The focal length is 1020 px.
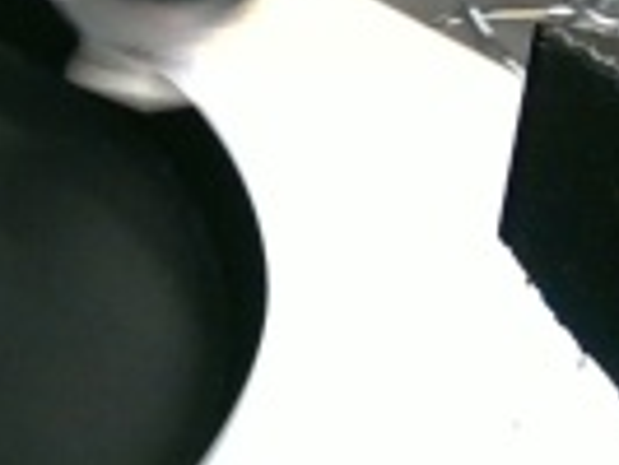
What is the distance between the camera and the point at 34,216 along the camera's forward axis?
0.253m

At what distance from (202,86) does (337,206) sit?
52mm

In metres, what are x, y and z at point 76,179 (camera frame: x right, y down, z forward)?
(-0.061, -0.014, 0.261)

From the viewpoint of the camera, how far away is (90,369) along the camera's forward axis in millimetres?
238

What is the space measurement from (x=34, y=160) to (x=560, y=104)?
0.592 feet

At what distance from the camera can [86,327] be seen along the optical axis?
9.56 inches

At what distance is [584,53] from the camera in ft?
0.344

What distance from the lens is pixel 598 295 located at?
0.105 meters

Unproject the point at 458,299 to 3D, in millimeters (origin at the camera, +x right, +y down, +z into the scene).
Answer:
(37, 17, 285)

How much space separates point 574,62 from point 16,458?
0.162 metres

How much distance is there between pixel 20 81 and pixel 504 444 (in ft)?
0.503

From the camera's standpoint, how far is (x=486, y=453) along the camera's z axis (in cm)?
26.6

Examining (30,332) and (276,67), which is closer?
(30,332)

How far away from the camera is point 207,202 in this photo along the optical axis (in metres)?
0.251

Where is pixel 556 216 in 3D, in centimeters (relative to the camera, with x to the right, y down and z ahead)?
(2.4, -0.2, 11.0)

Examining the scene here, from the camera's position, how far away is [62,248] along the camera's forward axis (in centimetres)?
25.1

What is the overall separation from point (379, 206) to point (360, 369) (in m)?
0.050

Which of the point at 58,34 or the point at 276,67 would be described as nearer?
the point at 58,34

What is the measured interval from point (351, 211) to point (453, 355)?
4.6 cm

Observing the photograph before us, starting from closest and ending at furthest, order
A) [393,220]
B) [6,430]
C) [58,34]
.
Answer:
[6,430] → [58,34] → [393,220]

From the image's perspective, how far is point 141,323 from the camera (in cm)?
24.7

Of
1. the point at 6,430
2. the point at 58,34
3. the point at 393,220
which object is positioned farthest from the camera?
the point at 393,220
